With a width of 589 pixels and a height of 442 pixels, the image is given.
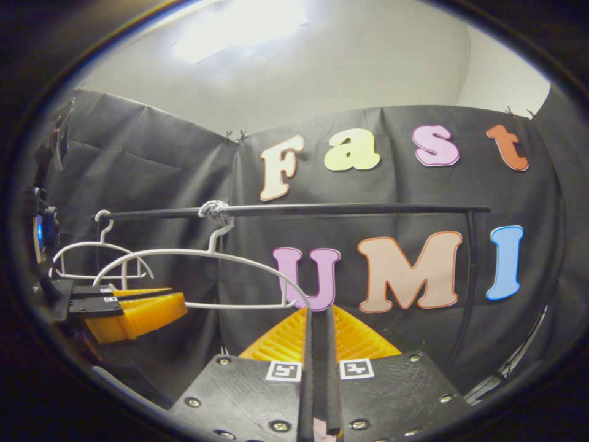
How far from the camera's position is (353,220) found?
0.67m

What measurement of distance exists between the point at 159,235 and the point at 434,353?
3.918ft

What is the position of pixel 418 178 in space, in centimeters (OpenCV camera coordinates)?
(44.6, -18.3, 59.2)

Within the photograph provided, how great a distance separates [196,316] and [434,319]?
102.1 centimetres

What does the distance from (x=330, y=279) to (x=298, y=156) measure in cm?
63.9

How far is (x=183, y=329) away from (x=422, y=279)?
3.403 ft

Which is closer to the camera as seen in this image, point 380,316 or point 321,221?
point 380,316

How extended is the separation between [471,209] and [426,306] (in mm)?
452

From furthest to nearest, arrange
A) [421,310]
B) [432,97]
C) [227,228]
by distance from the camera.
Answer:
[432,97] > [421,310] > [227,228]

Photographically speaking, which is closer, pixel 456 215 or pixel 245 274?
pixel 456 215

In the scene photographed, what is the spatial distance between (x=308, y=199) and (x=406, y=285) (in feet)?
1.73

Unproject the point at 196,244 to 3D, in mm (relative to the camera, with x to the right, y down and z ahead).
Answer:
(-468, 122, 838)

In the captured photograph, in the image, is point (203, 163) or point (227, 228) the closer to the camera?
point (227, 228)

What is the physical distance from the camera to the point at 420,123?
627mm

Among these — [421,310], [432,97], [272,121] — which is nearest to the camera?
[421,310]

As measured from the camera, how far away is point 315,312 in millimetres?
665

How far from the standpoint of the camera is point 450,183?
52.1 centimetres

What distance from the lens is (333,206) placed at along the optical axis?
0.29 metres

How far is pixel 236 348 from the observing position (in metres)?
0.77

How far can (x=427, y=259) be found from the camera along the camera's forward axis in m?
0.50

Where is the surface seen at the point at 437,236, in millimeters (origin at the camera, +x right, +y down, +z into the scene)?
(453, 54, 496)

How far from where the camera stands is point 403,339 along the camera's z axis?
475 mm

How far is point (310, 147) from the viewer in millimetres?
868
